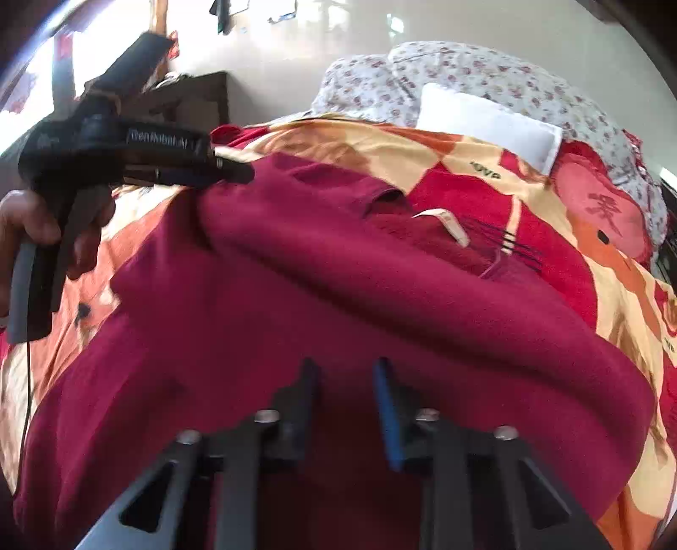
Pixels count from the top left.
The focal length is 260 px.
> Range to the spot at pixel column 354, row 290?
5.0 inches.
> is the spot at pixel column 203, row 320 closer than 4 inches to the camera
No.
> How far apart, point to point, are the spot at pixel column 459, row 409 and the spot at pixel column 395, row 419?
1.8 inches.
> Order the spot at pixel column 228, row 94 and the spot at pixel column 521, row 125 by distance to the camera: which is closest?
The spot at pixel column 521, row 125.
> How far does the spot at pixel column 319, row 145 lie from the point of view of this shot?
12.2 inches.
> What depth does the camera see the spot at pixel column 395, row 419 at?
3.0 inches.
